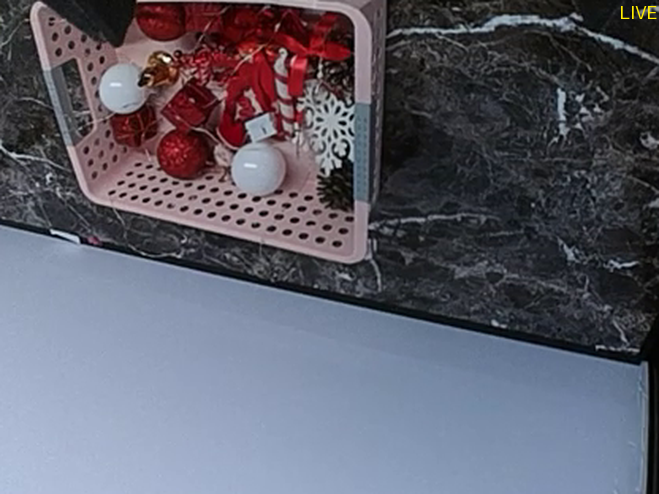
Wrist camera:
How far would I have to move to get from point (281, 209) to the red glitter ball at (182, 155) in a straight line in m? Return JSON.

{"result_m": 0.105}

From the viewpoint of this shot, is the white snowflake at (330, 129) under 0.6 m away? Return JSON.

{"result": true}

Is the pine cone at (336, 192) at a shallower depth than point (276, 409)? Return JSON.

{"result": true}

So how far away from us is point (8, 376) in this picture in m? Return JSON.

{"result_m": 0.593}

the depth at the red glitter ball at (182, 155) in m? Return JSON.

{"result_m": 0.483}

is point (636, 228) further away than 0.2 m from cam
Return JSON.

{"result": true}

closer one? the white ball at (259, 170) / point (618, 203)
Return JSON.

{"result": "point (618, 203)"}

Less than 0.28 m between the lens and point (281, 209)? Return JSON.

{"result": false}

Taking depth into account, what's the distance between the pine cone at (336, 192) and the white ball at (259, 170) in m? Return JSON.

{"result_m": 0.070}

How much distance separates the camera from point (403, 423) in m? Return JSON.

{"result_m": 0.507}

